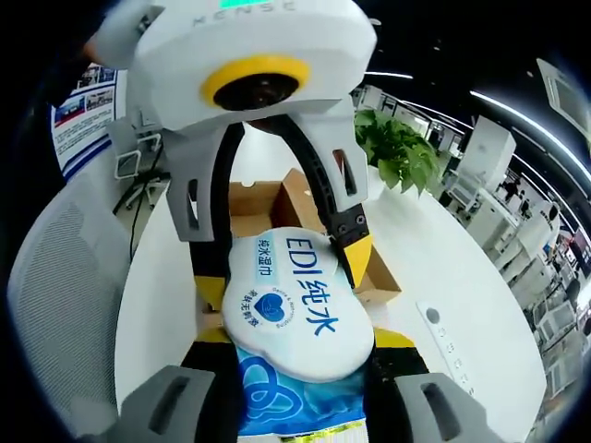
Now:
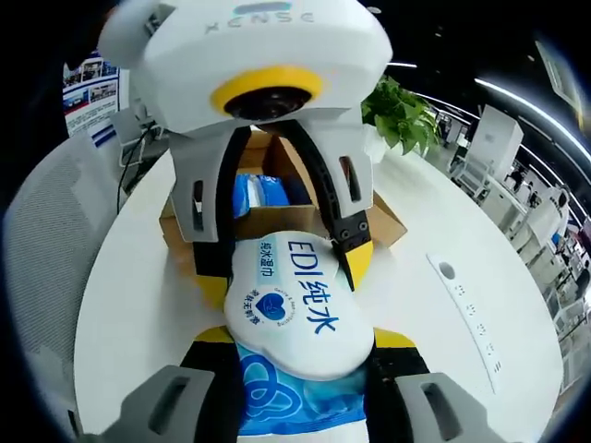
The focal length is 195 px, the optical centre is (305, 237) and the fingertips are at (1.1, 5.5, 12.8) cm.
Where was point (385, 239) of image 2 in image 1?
[381, 297]
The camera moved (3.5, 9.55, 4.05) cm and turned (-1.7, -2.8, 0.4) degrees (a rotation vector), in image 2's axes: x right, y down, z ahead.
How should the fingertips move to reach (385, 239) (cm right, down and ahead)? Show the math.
In image 1: (381, 297)
Lens distortion: too large to triangulate
Estimated depth ≈ 26.1 cm
Right of the camera ≈ 11.3 cm
Down from the camera ≈ 0.2 cm
From the fingertips = (right, down, depth) − fingertips = (11.3, 0.2, 26.1) − (1.1, 5.5, 12.8) = (10.2, -5.3, 13.3) cm
Is that point where the fingertips would close? no
